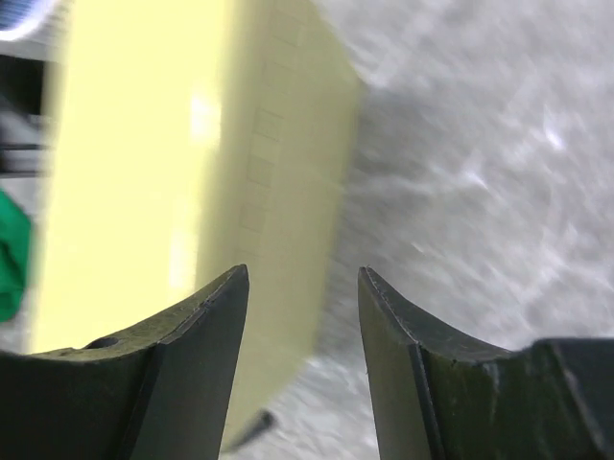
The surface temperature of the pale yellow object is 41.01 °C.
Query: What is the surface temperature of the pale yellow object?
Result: Its surface temperature is 41.01 °C.
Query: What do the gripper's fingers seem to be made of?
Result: Black plastic or rubber
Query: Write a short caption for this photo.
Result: Two dark gripper fingers reach toward a blurry pale yellow object on a mottled grey surface.
Query: 40 centimetres — is the point at (x=98, y=35) closer than that to the camera? True or false?
Result: True
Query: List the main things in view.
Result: Gripper fingers, pale yellow boxy object, grey surface, bit of green at the left edge
Query: Looking at this photo, is the spot at (x=172, y=192) or the point at (x=327, y=143) farther from where the picture was taken?
Result: The point at (x=327, y=143)
